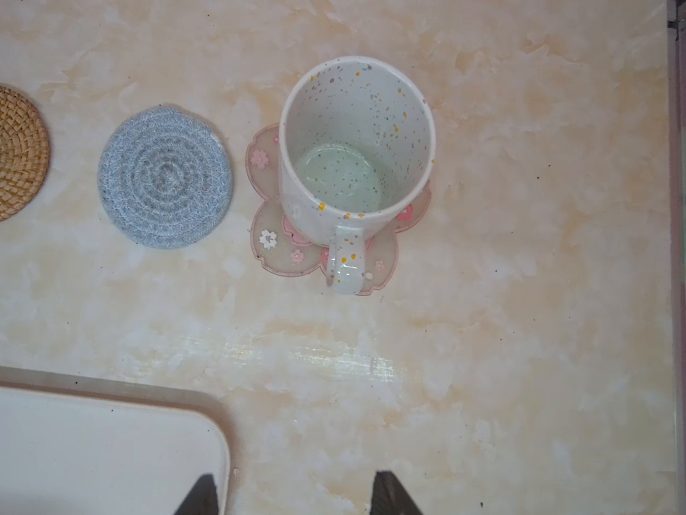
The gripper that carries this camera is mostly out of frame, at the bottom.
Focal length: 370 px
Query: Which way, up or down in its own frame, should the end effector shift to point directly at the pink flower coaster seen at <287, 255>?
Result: down
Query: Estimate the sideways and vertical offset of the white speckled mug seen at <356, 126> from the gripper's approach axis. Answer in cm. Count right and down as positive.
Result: 4.9, -6.4
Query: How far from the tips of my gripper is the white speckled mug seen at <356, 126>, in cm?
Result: 23.9
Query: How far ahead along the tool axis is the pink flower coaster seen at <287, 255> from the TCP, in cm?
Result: 21.1
